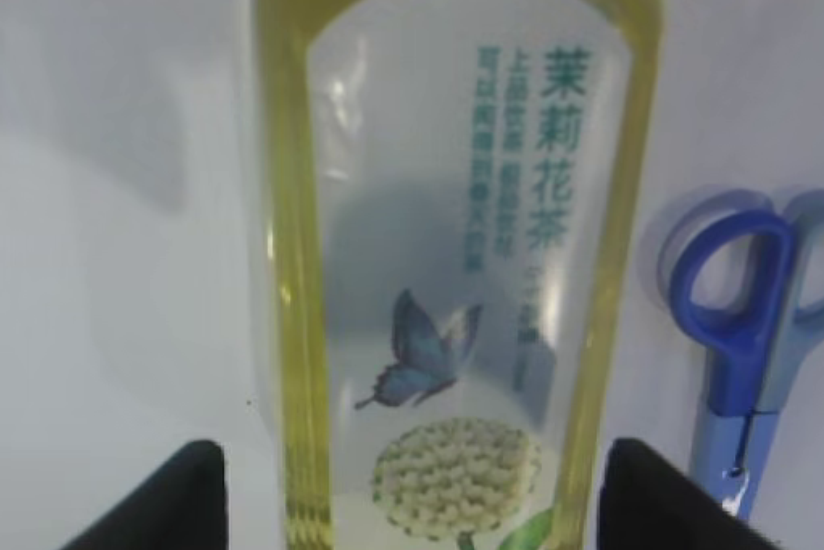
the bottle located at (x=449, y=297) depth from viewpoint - 0.11 meters
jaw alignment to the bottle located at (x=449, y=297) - Right 0.00 meters / up 0.03 meters
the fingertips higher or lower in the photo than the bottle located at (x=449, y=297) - Lower
